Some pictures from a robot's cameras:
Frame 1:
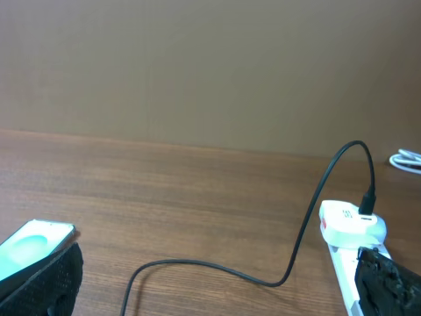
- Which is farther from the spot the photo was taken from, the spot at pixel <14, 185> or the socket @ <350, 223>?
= spot at pixel <14, 185>
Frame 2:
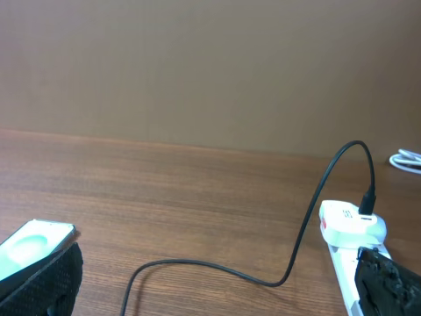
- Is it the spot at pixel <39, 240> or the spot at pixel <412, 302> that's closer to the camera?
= spot at pixel <412, 302>
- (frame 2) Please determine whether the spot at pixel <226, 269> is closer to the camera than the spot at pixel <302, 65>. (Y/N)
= Y
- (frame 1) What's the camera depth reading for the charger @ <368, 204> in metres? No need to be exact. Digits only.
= 0.34
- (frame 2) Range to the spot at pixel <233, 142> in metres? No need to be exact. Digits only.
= 0.64
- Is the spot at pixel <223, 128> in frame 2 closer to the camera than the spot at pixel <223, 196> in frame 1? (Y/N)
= N
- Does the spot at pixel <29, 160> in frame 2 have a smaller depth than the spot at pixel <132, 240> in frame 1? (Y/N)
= N
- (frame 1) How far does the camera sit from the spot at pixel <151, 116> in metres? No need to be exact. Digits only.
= 0.64
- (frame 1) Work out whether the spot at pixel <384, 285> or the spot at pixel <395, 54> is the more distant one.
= spot at pixel <395, 54>
